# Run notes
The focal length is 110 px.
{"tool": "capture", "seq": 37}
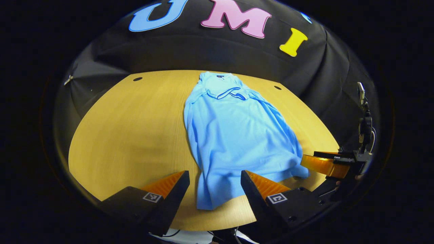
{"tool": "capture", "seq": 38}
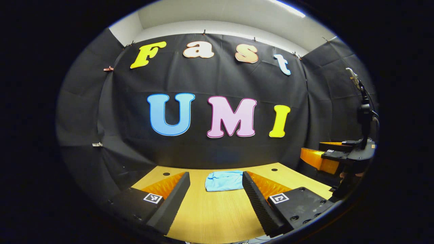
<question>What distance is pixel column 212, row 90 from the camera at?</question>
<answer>71.3 cm</answer>
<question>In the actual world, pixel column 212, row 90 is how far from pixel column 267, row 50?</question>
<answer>78.3 cm</answer>
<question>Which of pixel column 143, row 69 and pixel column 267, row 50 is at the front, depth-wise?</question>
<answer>Pixel column 143, row 69</answer>
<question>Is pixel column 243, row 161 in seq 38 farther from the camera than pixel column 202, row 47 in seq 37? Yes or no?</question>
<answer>Yes</answer>
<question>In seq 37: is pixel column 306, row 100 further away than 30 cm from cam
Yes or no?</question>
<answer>Yes</answer>
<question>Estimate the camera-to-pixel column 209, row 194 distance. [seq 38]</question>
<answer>48.2 cm</answer>
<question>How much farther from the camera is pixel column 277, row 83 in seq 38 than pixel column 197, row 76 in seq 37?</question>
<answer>27.3 cm</answer>
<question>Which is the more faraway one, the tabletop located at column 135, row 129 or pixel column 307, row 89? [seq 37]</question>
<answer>Pixel column 307, row 89</answer>
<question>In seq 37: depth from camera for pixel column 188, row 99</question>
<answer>31.9 cm</answer>
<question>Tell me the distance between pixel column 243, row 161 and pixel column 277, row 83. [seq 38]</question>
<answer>79.7 cm</answer>
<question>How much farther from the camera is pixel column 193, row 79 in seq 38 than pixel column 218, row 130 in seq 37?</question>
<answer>43.6 cm</answer>
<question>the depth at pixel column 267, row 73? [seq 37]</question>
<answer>64.5 cm</answer>
